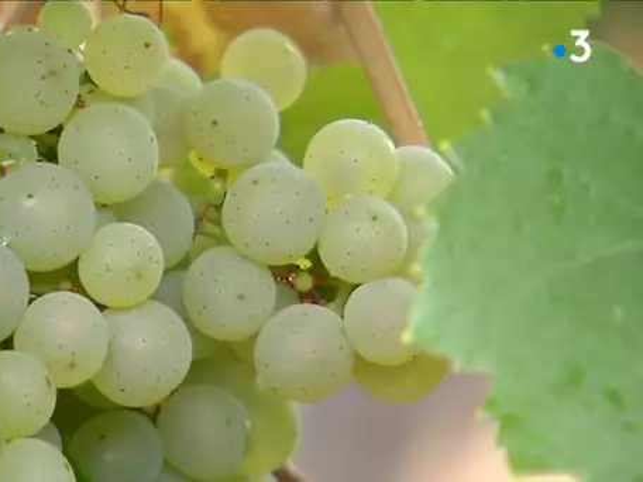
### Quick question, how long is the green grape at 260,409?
18 millimetres.

